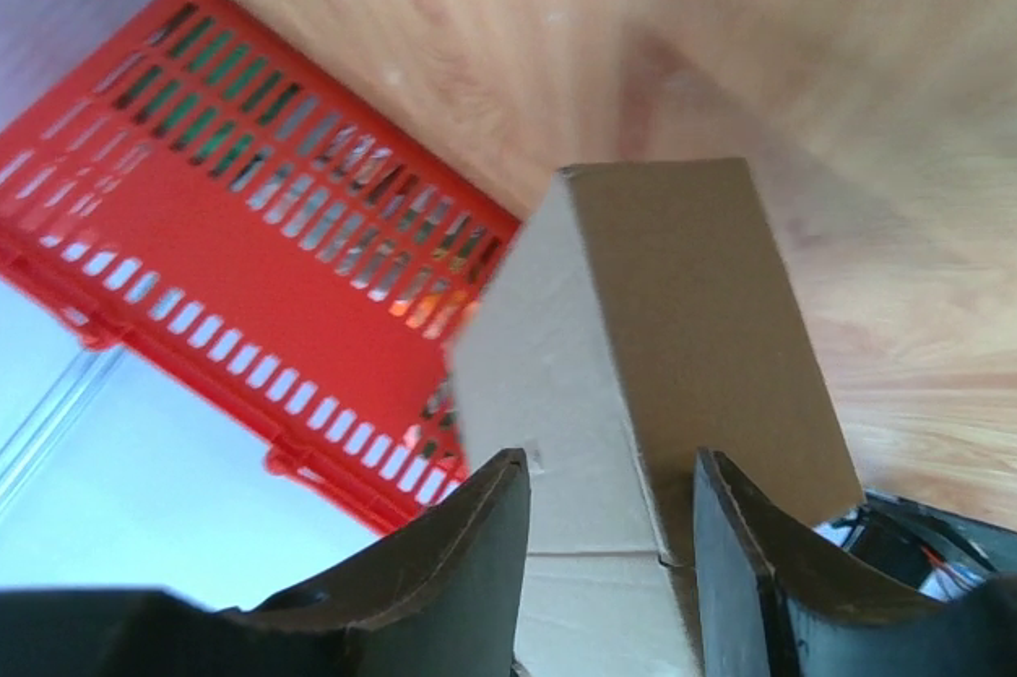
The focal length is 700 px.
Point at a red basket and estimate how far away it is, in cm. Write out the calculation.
Position in the image: (239, 232)
Opposite edges: (165, 369), (365, 105)
Span in the image = sqrt((365 - 165)^2 + (369 - 105)^2) = 331 px
Physical span ≈ 23.0 cm
Depth = focal length * physical span / span in the image = 700 * 23.0 / 331 = 48.6 cm
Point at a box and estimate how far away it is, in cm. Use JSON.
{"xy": [632, 349], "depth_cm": 14.9}
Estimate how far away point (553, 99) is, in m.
0.261
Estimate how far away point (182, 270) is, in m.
0.472
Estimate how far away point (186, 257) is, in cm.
47.3
